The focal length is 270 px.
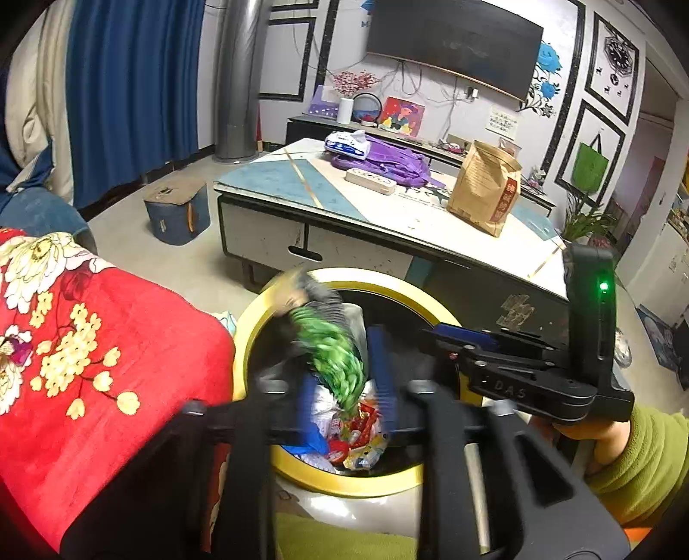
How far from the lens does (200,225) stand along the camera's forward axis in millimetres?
1156

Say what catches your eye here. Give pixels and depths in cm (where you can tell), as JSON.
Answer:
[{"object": "brown paper bag", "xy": [487, 190], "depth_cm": 64.4}, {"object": "blue box", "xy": [177, 211], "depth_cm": 99.0}, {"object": "yellow-rimmed bin", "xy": [250, 336], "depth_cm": 25.8}, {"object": "green snack wrapper", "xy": [332, 358]}, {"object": "red flowered blanket", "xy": [108, 345]}, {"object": "low table", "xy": [388, 216], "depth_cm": 68.0}]

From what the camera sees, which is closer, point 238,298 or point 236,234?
point 236,234

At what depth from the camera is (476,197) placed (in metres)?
0.676

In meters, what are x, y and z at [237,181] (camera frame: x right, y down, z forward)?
(-0.319, -0.279, 0.712)

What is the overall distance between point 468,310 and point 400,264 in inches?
9.57

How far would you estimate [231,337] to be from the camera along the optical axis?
21.4 cm

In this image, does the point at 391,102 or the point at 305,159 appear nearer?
the point at 305,159

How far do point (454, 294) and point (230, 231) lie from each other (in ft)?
2.303

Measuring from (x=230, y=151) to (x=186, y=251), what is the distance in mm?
1309

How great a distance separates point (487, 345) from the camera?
193mm

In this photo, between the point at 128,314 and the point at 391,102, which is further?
the point at 391,102

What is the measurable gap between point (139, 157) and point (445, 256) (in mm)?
1998

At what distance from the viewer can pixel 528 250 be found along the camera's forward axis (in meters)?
0.707

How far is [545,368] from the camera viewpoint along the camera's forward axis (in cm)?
12.6

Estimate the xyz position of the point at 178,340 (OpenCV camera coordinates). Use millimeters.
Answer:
(-120, 48, 161)

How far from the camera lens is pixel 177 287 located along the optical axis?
912mm

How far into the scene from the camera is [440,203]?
813mm
